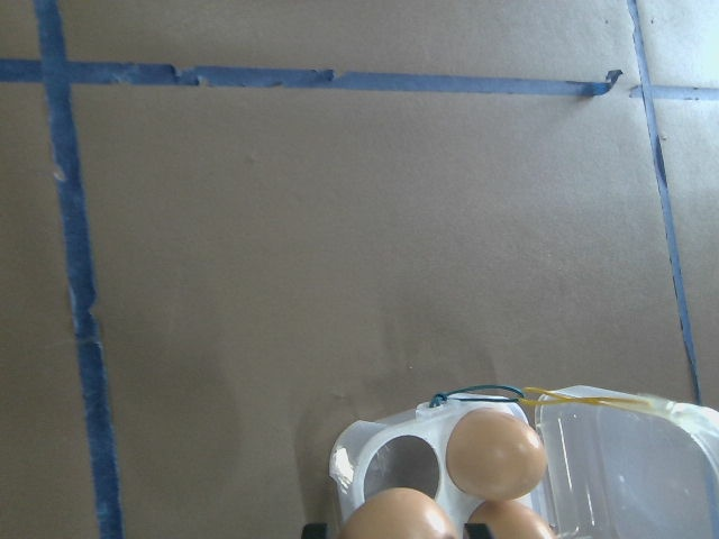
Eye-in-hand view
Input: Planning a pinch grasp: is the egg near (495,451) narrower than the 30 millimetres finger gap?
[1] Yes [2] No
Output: [2] No
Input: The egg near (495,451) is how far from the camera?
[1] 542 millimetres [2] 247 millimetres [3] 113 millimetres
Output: [2] 247 millimetres
